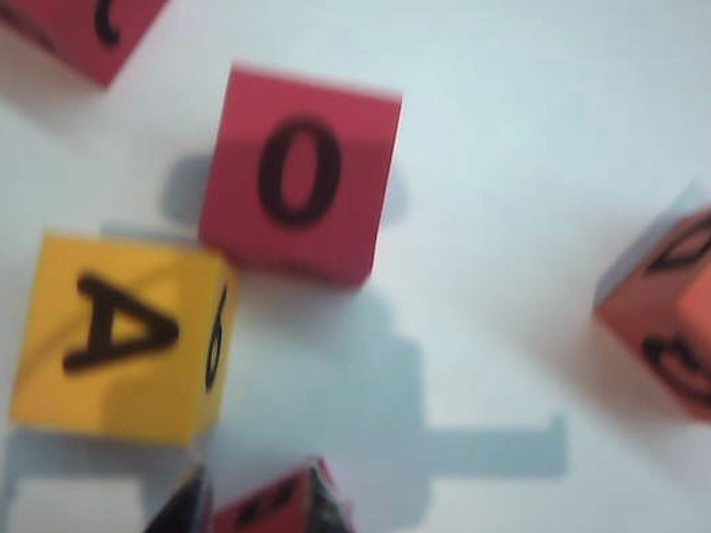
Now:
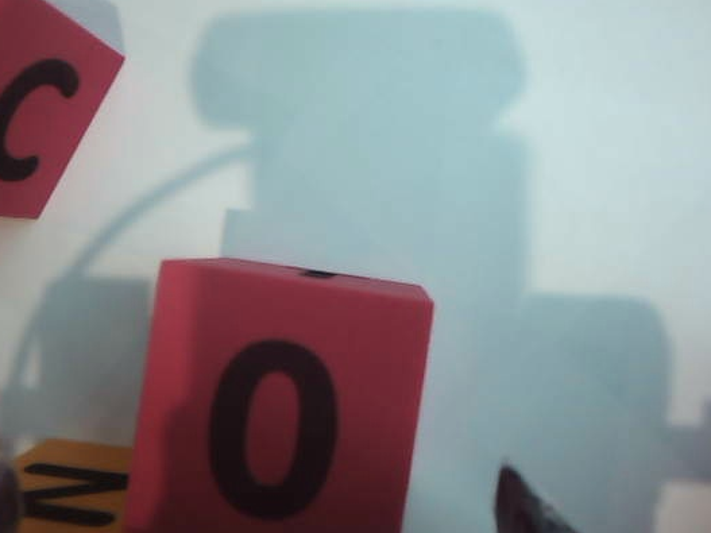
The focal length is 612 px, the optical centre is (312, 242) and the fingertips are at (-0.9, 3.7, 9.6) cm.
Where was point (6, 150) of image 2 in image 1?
[107, 18]
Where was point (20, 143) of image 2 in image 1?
[115, 16]
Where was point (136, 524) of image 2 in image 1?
[208, 232]
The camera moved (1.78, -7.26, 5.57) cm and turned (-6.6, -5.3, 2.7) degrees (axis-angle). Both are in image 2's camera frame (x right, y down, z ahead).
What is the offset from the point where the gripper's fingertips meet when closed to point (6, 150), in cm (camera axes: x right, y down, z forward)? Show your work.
Same point in image 1: (107, 18)
Lens distortion: small
With the camera's turn undone = (107, 18) rotated by (6.6, 5.3, -2.7) degrees = (148, -49)
Disparity in y = -49 − 150 = -199 px
Pixels from centre = -49 − 242 = -291 px
Depth = (focal length × move down − pixels from centre × move ahead) ÷ disparity = (612 × (-7.26) − (-291) × 5.57) ÷ (-199) = (-4443.12 − (-1620.87)) ÷ (-199) = -2822.25 ÷ (-199) = 14.2 cm
Right of the camera = (x − centre x) × depth ÷ focal length = (6 − 312) × 14.2 ÷ 612 = -7.1 cm
Down from the camera = (y − centre y) × depth ÷ focal length = (150 − 242) × 14.2 ÷ 612 = -2.1 cm
Offset = (right, down, depth) − fingertips = (-7.1, -2.1, 14.2) − (-0.9, 3.7, 9.6) = (-6.2, -5.8, 4.6) cm
If I closed now, would that point be between the fingertips? no
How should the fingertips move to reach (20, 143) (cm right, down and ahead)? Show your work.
Same point in image 1: (115, 16)
Lens distortion: small
With the camera's turn undone = (115, 16) rotated by (6.6, 5.3, -2.7) degrees = (156, -52)
Disparity in y = -52 − 143 = -195 px
Pixels from centre = -52 − 242 = -294 px
Depth = (focal length × move down − pixels from centre × move ahead) ÷ disparity = (612 × (-7.26) − (-294) × 5.57) ÷ (-195) = (-4443.12 − (-1637.58)) ÷ (-195) = -2805.54 ÷ (-195) = 14.4 cm
Right of the camera = (x − centre x) × depth ÷ focal length = (20 − 312) × 14.4 ÷ 612 = -6.9 cm
Down from the camera = (y − centre y) × depth ÷ focal length = (143 − 242) × 14.4 ÷ 612 = -2.3 cm
Offset = (right, down, depth) − fingertips = (-6.9, -2.3, 14.4) − (-0.9, 3.7, 9.6) = (-6.0, -6.0, 4.8) cm
If I closed now, would that point be between the fingertips? no
